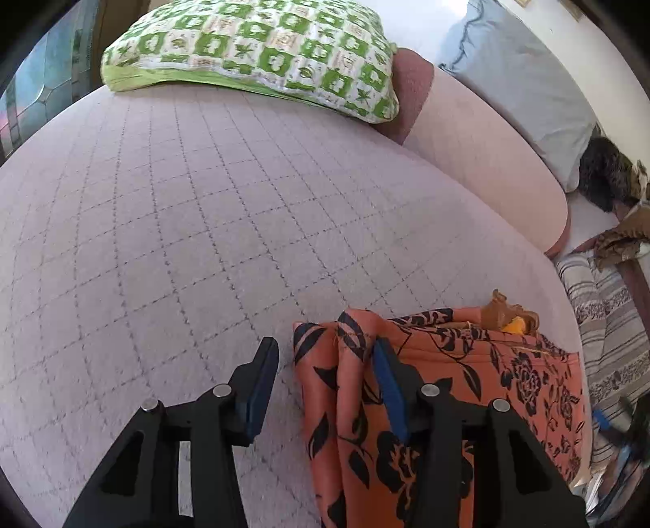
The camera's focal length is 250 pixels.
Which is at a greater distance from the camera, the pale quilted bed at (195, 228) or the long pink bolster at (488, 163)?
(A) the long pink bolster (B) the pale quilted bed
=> A
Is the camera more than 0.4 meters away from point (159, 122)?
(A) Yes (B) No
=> B
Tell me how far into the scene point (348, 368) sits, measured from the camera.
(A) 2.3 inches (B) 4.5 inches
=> B
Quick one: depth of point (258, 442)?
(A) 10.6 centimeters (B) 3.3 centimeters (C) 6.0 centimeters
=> A
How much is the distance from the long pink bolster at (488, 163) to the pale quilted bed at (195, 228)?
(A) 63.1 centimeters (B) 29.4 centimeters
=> A
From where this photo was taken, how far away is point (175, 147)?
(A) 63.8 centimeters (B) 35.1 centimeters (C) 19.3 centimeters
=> C
